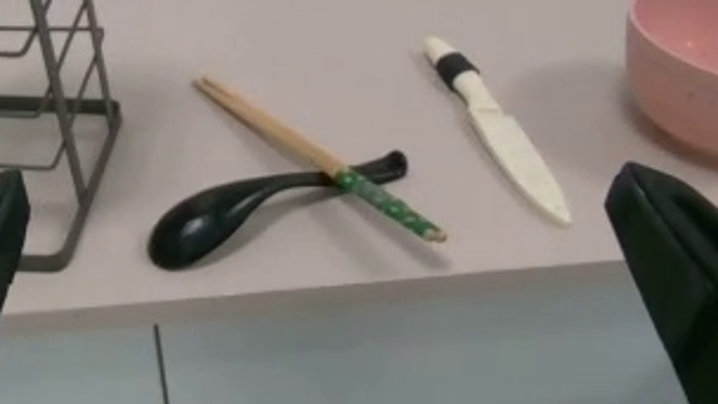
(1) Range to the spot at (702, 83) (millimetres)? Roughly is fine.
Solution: 458 mm
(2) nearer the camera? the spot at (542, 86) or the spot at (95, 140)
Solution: the spot at (95, 140)
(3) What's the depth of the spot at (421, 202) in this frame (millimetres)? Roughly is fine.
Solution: 457 mm
